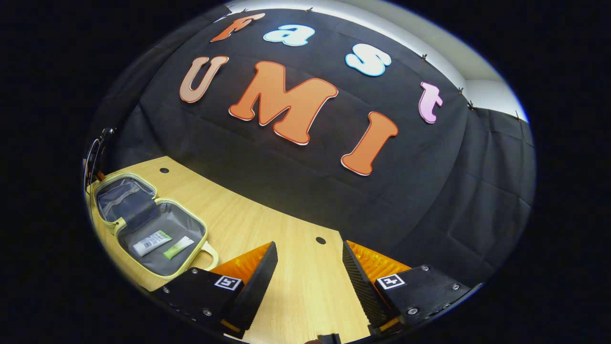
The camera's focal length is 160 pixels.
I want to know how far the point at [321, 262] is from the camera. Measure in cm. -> About 50.0 cm
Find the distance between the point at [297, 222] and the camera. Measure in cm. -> About 70.5 cm
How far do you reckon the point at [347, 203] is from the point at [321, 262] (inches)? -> About 13.0 in
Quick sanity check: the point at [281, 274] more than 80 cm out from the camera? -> No
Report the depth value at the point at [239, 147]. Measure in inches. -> About 23.3 in
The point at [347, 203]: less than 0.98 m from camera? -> Yes
